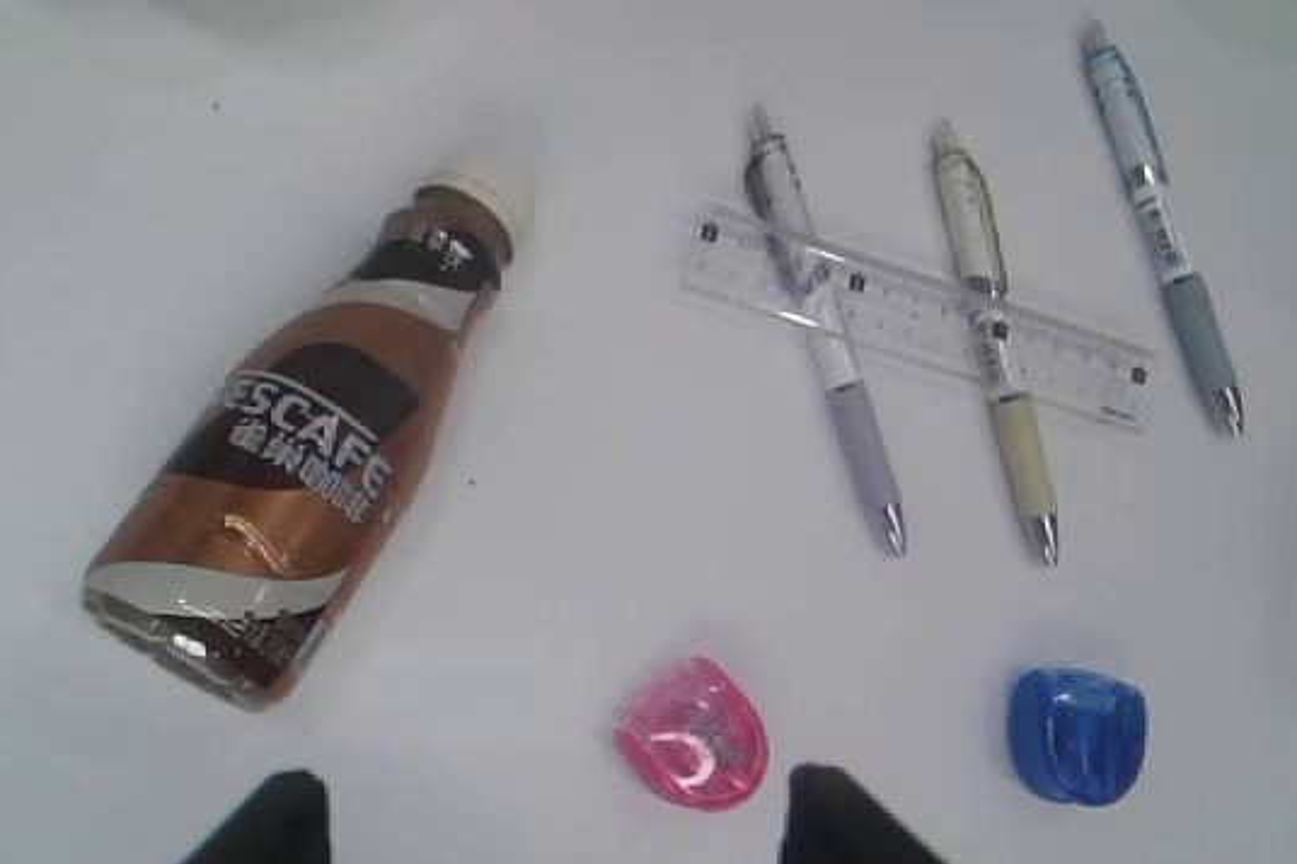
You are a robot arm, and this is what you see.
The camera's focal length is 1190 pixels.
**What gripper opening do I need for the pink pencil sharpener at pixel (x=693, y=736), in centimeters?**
approximately 3.8 cm

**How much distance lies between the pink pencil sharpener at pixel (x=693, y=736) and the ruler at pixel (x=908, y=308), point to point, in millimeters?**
approximately 155 mm

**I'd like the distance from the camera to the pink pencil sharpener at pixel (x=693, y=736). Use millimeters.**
approximately 339 mm

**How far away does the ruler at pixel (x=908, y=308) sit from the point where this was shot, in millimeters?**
approximately 381 mm

